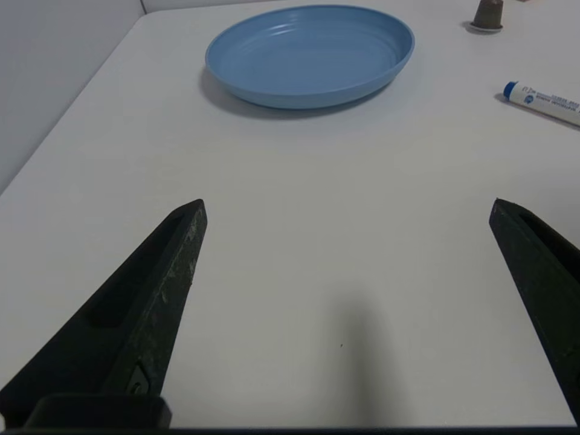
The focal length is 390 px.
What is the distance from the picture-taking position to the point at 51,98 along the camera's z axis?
369mm

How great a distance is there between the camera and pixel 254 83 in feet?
1.22

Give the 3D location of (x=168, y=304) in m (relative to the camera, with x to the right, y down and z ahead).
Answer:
(-0.028, 0.020, 0.092)

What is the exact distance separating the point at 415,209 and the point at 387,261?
0.151 ft

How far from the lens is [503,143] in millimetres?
279

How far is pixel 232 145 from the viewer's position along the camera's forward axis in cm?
31.5

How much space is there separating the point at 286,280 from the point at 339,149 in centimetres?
12.2

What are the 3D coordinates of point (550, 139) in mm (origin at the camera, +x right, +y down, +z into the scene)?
(194, -58, 276)

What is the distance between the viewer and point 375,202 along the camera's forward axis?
0.827ft

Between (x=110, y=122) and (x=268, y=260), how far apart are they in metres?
0.23

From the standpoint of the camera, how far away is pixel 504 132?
0.944 ft

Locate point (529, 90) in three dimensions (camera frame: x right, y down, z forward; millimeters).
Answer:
(192, -102, 297)

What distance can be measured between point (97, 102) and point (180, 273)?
356 mm

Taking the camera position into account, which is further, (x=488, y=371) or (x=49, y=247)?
(x=49, y=247)

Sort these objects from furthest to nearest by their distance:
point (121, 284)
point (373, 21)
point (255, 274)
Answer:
point (373, 21) → point (255, 274) → point (121, 284)

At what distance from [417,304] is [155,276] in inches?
5.86

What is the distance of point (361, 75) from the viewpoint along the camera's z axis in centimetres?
36.3

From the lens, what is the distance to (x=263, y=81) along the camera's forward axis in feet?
1.23

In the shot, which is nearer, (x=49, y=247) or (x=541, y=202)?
(x=541, y=202)

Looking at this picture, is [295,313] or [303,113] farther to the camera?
[303,113]

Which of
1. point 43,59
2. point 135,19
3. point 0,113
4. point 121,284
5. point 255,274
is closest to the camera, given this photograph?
point 121,284

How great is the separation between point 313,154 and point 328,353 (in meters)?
0.16

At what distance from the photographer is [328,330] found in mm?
195
